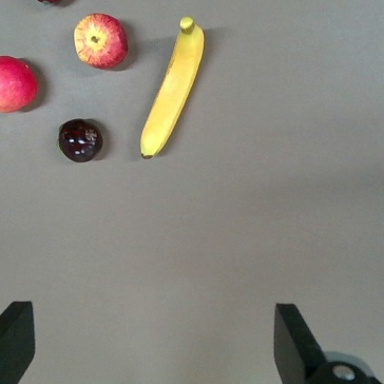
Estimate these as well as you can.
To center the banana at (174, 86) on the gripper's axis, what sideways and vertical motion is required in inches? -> right 0.1 inches, up 5.5 inches
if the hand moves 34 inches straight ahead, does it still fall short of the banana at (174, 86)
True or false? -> false
